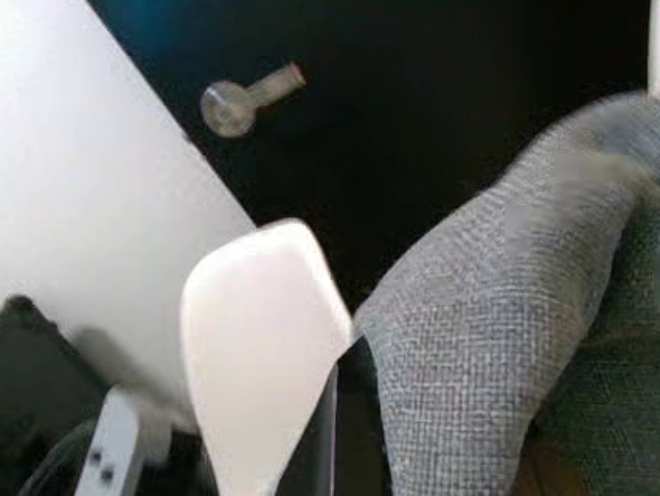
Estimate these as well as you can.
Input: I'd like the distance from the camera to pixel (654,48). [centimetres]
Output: Approximately 58.3 centimetres.
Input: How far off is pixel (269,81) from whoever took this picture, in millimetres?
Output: Estimated at 838 millimetres.
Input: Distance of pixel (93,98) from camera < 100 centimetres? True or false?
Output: True.
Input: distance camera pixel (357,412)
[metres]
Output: 0.079 metres, roughly.
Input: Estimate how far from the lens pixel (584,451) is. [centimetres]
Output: About 9.6 centimetres from the camera.
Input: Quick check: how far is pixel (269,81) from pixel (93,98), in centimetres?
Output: That's roughly 23.9 centimetres.
